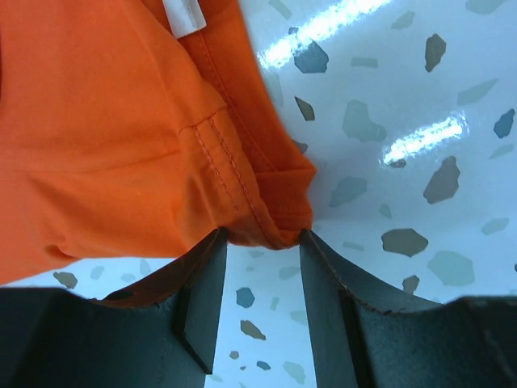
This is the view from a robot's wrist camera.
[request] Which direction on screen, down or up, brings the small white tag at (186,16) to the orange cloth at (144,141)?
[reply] Down
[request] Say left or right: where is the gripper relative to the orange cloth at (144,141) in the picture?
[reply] Right
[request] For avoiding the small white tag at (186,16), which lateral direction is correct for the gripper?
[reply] Right
